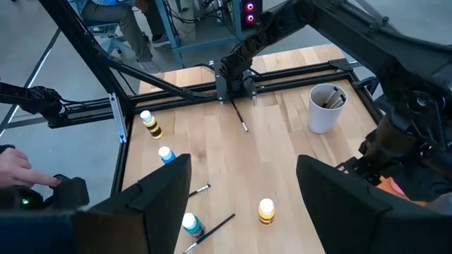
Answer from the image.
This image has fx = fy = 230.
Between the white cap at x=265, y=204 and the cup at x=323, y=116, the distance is 266 mm.
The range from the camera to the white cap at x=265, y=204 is 442 mm.
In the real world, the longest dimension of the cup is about 125 mm.
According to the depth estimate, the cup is 557 mm from the camera.
